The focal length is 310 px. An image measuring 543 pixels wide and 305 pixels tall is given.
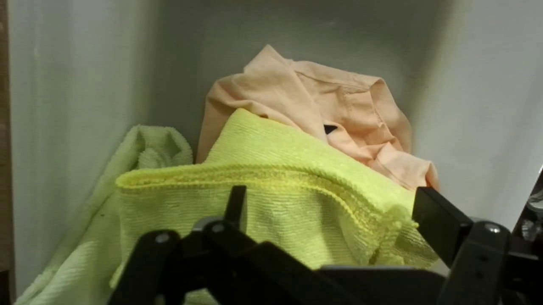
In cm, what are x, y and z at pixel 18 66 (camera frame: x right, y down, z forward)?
(-12.3, -4.3, 15.0)

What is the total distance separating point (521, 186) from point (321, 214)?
197 mm

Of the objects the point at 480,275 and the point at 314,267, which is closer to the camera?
the point at 480,275

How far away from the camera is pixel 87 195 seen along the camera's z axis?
0.693 feet

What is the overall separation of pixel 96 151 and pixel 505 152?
0.30 meters

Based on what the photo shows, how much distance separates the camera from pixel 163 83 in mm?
238

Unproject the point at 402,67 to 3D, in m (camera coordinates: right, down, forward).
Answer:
(0.097, -0.065, 0.233)

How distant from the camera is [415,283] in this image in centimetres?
8.9

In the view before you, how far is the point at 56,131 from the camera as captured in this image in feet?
0.57

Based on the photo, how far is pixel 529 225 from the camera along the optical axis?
0.54m

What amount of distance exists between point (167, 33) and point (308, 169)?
0.15 meters

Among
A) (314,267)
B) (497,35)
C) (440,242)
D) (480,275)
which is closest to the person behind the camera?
(480,275)

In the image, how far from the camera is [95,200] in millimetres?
211

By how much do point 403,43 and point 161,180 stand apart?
0.634ft

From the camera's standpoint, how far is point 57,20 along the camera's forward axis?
0.519 feet

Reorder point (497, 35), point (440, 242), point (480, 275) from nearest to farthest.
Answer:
point (480, 275)
point (440, 242)
point (497, 35)

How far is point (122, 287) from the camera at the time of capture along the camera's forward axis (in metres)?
0.09

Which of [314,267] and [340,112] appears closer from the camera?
[314,267]

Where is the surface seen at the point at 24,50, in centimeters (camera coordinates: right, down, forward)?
(-12.0, -5.0, 15.0)

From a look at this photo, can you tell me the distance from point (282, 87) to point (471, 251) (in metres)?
0.16

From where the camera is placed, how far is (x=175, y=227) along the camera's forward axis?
0.515 feet

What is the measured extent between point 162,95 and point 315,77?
4.67 inches

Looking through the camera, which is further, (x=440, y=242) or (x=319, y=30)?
(x=319, y=30)
